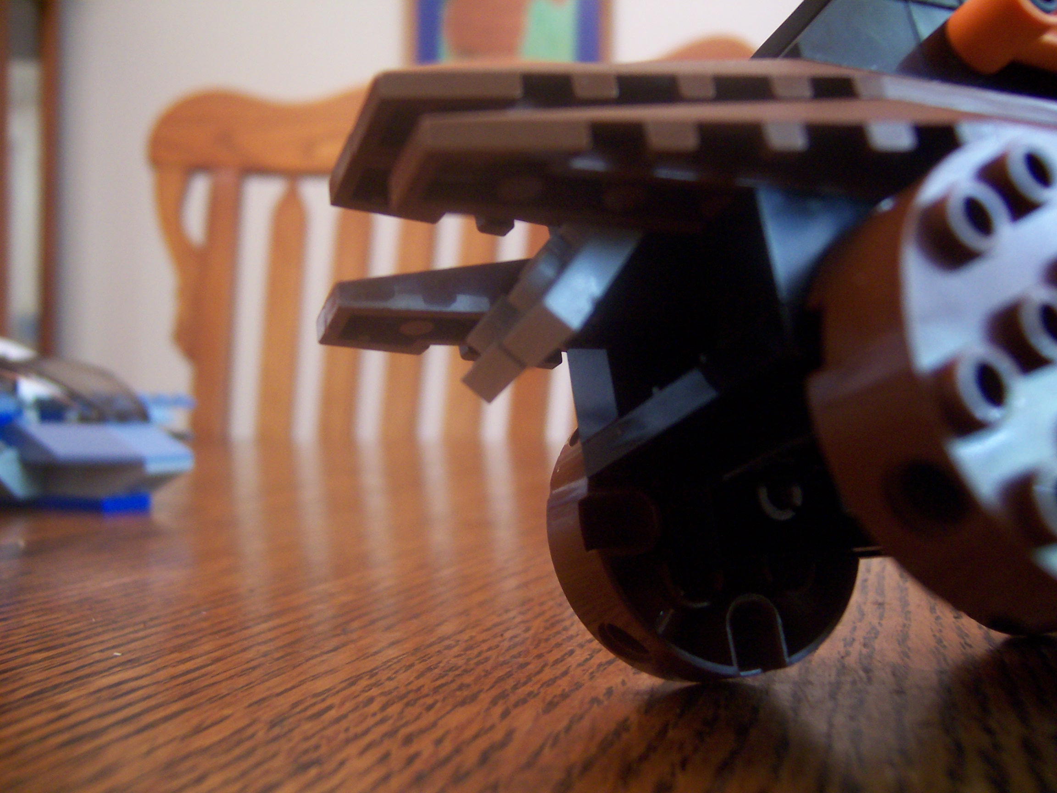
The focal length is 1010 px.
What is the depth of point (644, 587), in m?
0.100
